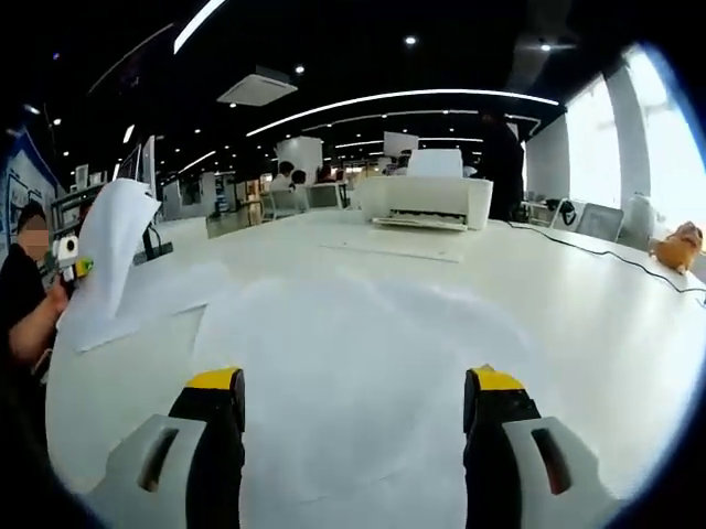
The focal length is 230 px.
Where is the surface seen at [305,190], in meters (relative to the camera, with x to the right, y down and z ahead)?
(-0.597, -0.950, 2.679)

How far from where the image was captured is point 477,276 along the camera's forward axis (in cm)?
29.8

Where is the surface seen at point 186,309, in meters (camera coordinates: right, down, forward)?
(-0.216, 0.053, 0.240)

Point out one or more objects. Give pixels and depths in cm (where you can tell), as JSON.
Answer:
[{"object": "flat sheet", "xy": [353, 369], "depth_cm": 15.6}, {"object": "white table", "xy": [596, 331]}, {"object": "orange toy", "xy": [675, 245]}, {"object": "white printer", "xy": [425, 198], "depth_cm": 64.9}, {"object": "thin cable", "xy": [608, 252]}]

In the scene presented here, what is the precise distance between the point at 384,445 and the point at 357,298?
6.96 inches

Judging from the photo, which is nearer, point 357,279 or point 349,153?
point 357,279

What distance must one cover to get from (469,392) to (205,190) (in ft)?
18.86

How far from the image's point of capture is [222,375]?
0.08 metres

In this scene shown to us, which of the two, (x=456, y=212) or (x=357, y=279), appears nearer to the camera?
(x=357, y=279)

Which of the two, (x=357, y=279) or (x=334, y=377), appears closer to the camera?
(x=334, y=377)

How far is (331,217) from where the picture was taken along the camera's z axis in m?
0.85

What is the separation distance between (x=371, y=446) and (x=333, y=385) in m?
0.05

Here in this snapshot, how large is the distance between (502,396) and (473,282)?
9.28 inches

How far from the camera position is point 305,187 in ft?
8.70

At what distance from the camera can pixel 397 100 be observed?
149.79 inches

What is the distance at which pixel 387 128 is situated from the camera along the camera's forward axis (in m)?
5.07

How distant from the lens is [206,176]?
4.26 metres

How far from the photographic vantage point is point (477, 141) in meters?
4.73
